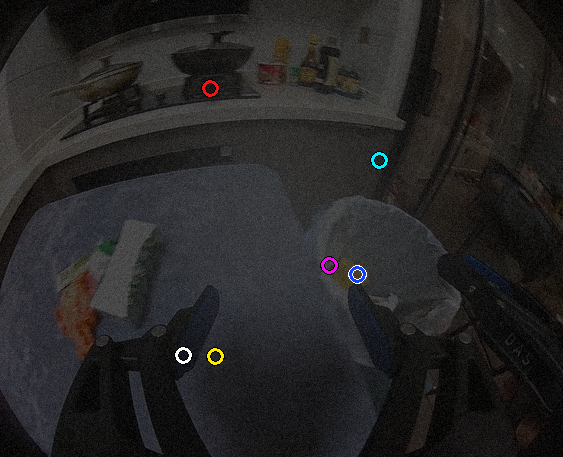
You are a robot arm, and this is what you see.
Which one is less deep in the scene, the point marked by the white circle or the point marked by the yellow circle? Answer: The closer one is the point marked by the white circle.
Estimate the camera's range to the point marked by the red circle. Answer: The point marked by the red circle sits about 64.1 cm away.
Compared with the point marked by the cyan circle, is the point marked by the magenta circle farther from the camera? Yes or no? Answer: No.
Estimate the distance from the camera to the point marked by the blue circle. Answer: 43.4 cm.
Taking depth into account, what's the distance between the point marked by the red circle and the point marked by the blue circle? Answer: Best guess: 76.9 cm.
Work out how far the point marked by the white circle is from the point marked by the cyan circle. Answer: Close to 91.7 cm.
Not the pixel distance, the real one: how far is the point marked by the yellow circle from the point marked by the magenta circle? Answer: They're about 30.6 cm apart.
